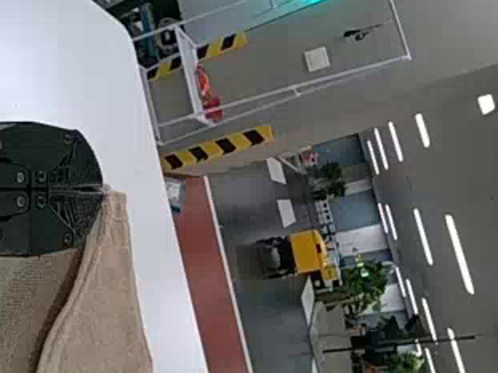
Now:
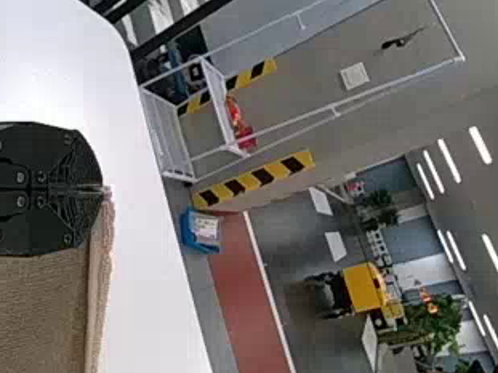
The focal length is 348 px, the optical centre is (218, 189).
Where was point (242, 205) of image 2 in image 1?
[203, 170]
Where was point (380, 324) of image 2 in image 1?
[318, 284]
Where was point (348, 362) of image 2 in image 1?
[287, 317]
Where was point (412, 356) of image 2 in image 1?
[342, 313]
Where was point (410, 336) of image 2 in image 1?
[343, 296]
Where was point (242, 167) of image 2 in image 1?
[207, 135]
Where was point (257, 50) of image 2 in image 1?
[229, 21]
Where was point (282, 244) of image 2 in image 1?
[238, 208]
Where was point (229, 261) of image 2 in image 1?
[189, 222]
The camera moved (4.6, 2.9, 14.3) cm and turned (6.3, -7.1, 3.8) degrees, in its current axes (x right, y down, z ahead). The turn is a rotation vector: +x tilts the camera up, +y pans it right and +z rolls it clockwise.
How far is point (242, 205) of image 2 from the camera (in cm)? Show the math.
In image 1: (203, 170)
Lens distortion: small
With the camera's turn undone = (203, 170) rotated by (-6.3, 7.1, -3.8) degrees = (246, 208)
Parallax in x = 246 - 242 = 4 px, too small to triangulate
Depth ≈ 266.4 cm
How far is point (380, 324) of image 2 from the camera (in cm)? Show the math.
In image 1: (318, 284)
Lens distortion: small
With the camera's turn undone = (318, 284) rotated by (-6.3, 7.1, -3.8) degrees = (380, 323)
Parallax in y = 323 - 324 = -1 px, too small to triangulate
Depth ≈ 775.8 cm
